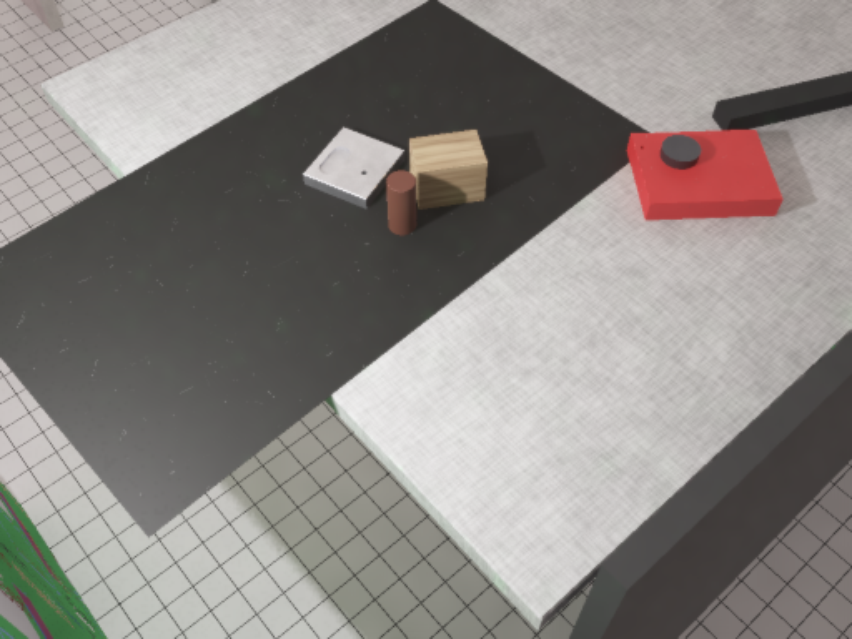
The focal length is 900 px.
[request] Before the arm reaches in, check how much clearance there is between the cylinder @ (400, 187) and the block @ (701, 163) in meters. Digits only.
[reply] 0.241
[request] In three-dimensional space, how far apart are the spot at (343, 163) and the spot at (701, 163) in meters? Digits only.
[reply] 0.385
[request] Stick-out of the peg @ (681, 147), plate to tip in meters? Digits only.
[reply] 0.012
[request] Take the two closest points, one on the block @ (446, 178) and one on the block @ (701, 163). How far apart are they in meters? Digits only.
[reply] 0.167
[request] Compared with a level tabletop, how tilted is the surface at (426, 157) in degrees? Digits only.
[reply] 0
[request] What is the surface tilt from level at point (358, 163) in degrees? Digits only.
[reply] 0
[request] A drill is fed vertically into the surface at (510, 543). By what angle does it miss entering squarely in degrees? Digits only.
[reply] 0
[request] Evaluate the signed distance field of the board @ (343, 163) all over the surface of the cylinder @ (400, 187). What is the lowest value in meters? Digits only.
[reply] 0.030
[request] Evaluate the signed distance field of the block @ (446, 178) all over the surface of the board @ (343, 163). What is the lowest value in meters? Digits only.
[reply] 0.017
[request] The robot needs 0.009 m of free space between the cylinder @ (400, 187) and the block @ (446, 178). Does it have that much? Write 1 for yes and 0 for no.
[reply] 1
